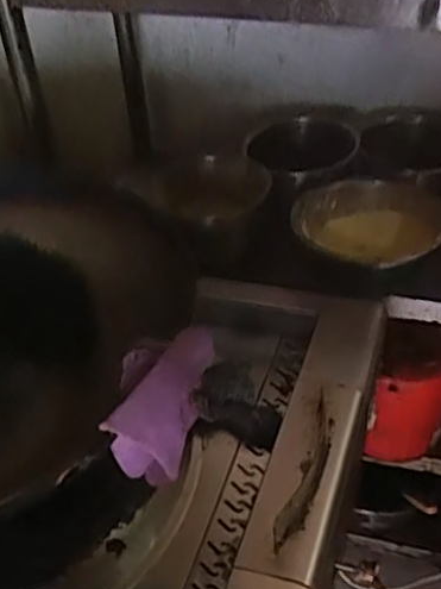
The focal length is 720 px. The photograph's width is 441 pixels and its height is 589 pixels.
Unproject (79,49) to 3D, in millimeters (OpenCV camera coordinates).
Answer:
(-265, -450, 1454)

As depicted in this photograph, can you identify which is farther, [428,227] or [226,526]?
[428,227]

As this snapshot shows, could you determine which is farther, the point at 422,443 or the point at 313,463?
the point at 422,443

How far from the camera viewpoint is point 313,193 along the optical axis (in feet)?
3.777

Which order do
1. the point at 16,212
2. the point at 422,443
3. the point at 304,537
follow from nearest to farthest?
the point at 304,537
the point at 16,212
the point at 422,443

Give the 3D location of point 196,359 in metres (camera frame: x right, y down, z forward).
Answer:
(-0.018, 0.051, 0.549)

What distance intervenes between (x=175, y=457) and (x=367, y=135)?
0.898 m

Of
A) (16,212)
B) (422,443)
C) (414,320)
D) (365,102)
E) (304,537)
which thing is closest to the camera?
(304,537)

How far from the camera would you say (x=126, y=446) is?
522 millimetres

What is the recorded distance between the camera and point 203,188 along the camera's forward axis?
1227 millimetres

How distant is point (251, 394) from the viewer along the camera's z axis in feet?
2.709

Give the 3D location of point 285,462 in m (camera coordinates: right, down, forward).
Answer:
(0.067, 0.171, 0.717)

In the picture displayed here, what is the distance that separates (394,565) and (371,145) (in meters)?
0.847

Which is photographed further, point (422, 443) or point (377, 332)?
point (422, 443)

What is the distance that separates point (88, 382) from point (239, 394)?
0.171 metres

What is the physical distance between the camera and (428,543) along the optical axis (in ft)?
4.715

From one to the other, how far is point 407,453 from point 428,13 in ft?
2.356

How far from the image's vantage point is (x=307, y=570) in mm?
628

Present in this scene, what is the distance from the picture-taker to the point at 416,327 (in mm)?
1116

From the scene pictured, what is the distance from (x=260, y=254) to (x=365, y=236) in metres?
0.229

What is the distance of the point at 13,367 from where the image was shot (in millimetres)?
815

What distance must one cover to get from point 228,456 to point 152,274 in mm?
218

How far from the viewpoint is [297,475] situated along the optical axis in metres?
0.702
